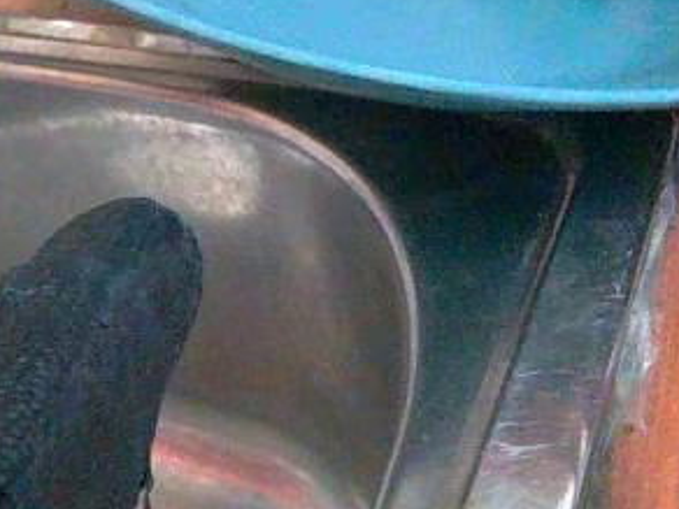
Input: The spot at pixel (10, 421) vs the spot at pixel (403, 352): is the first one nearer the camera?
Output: Yep
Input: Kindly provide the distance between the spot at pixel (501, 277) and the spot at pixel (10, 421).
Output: About 13.2cm apart.
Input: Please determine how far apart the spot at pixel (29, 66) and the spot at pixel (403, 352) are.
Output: My estimate is 16.4cm.
